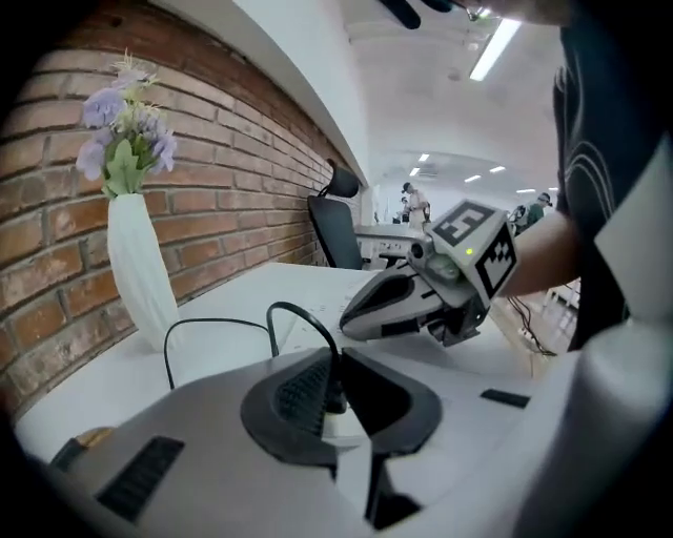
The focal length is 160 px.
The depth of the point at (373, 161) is 2441 millimeters.
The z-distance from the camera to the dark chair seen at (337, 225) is 846 millimeters.
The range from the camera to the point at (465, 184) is 3173 millimeters.
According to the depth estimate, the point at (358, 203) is 2445 millimeters from the camera.
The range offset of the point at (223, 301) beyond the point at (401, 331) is 145 millimeters.
